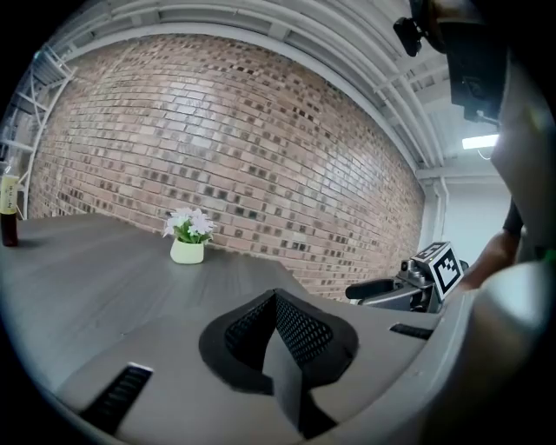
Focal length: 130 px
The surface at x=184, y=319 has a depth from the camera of 19.6 centimetres.
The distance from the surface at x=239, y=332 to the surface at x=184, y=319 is 25.7 centimetres.
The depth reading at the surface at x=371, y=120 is 103.6 centimetres.
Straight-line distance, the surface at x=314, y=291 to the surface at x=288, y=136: 114.2 centimetres.
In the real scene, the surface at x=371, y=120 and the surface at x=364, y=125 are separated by 21.7 centimetres, point to point.
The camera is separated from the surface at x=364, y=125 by 99.5 centimetres.
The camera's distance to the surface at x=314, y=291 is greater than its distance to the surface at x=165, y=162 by 41.3 centimetres.
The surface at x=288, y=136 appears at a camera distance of 75.3 centimetres.
